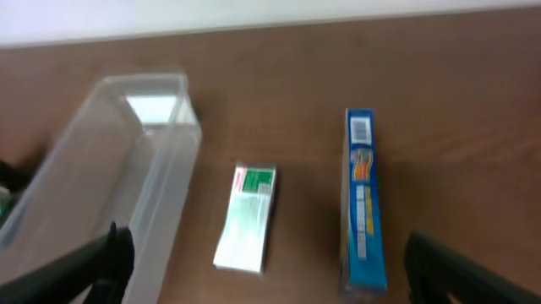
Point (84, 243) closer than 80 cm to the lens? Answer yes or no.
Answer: yes
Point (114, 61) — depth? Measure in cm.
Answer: 56.6 cm
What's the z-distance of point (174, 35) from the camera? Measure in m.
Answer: 0.592 m
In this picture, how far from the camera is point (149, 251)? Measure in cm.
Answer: 29.4 cm
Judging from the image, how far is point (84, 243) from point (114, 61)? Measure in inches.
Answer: 15.3 in
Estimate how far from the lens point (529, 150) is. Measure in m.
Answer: 0.342 m
